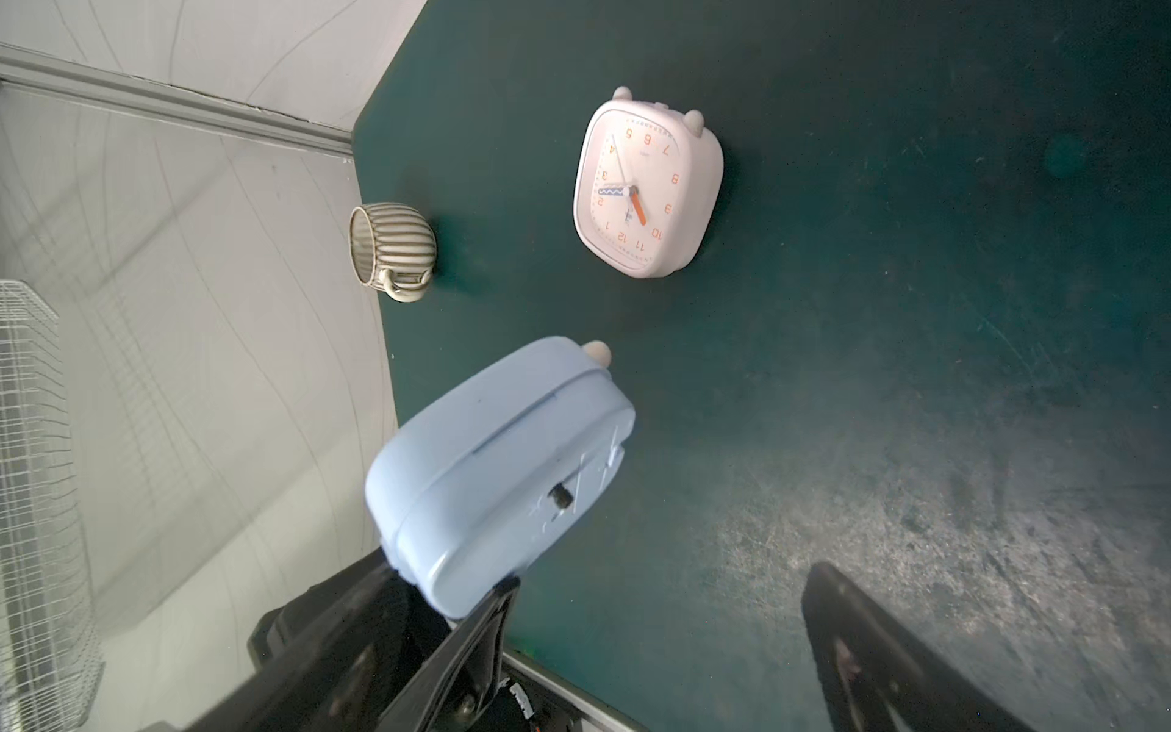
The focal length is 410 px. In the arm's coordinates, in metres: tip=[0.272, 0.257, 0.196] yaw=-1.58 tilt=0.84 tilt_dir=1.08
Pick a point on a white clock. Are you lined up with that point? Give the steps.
White clock: at (652, 156)
Going straight down, the gripper lands at: (834, 431)
Error right in the picture ≈ -0.094 m
Error up in the picture ≈ 0.146 m
Picture right, in the arm's axes = (cos(yaw), sin(yaw)) = (cos(-1.58), sin(-1.58)) = (-0.009, -1.000)
Picture up, in the arm's axes = (-sin(yaw), cos(yaw)) = (1.000, -0.009)
Move = error right × picture right + error up × picture up = -0.094 × (-0.009, -1.000) + 0.146 × (1.000, -0.009) = (0.147, 0.093) m
Goal = tip + move = (0.272, 0.257) + (0.147, 0.093) = (0.419, 0.350) m
Length of the move = √(0.147² + 0.093²) = 0.174 m
Lined up (within 0.02 m)? 0.174 ≥ 0.02, so no
